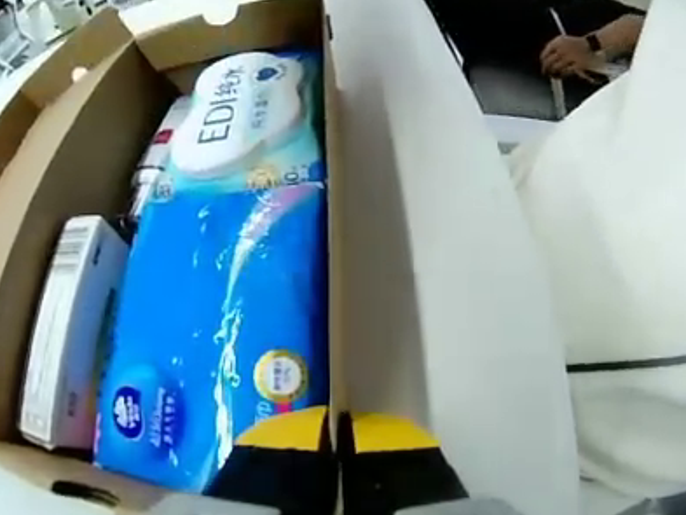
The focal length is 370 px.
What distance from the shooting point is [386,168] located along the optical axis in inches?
9.35

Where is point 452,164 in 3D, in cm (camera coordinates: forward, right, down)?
(23.5, 7.4, -6.2)

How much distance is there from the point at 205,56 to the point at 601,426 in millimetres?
381

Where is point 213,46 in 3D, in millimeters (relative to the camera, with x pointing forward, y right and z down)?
(231, -95, -158)

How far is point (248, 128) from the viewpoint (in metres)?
0.177

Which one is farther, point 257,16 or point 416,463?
point 257,16

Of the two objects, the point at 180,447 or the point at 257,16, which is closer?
the point at 180,447

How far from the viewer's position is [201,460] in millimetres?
107

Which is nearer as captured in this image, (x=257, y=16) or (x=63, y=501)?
(x=63, y=501)

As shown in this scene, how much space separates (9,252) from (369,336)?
18.7cm

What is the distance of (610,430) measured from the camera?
0.556 feet

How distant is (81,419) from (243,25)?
0.266 metres

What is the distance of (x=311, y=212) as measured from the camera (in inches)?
6.17

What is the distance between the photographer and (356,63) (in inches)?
11.95

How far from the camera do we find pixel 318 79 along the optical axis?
0.204 meters

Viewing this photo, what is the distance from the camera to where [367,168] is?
0.239m

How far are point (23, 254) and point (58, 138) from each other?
0.077 metres

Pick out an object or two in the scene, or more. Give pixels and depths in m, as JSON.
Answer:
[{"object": "white table", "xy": [442, 280], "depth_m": 0.197}]
